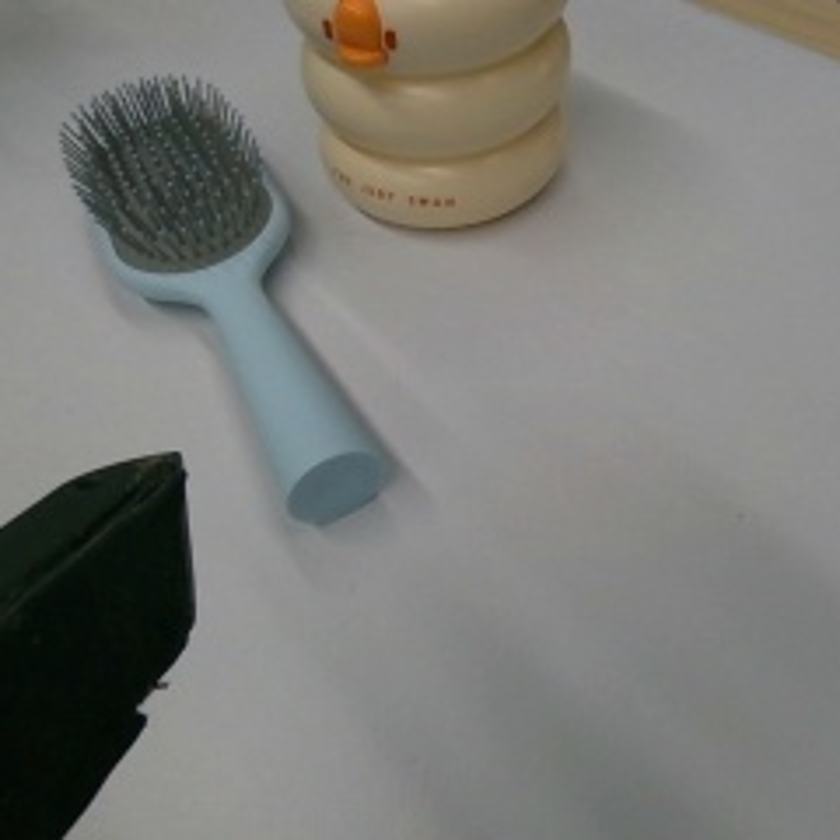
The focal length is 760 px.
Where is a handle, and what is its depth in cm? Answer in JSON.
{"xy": [323, 453], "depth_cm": 21.3}
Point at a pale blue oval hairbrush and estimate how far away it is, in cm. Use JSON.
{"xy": [173, 187], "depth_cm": 28.8}
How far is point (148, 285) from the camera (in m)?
0.276
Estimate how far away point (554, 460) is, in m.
0.242
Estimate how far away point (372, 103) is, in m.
0.263
